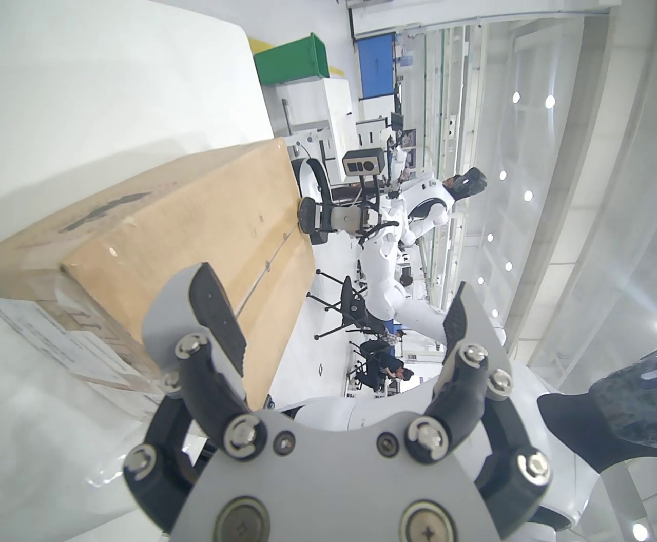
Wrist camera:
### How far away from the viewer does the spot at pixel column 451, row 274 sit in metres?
About 6.81 m from the camera.

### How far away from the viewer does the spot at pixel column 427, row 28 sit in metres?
About 4.51 m from the camera.

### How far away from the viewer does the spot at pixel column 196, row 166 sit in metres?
About 0.25 m from the camera.

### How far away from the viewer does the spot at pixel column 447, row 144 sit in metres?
About 6.10 m from the camera.

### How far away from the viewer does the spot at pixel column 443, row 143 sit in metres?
About 6.12 m from the camera.

